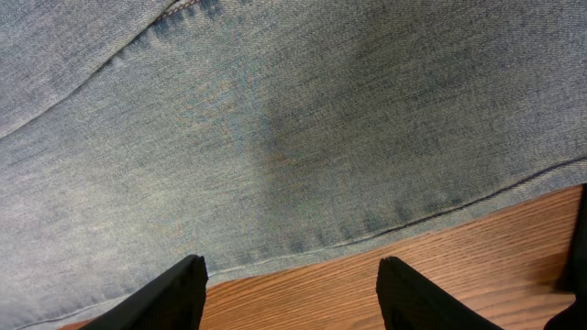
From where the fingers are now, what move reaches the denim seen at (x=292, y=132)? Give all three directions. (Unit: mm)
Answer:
0 to the right, 24 up and 67 forward
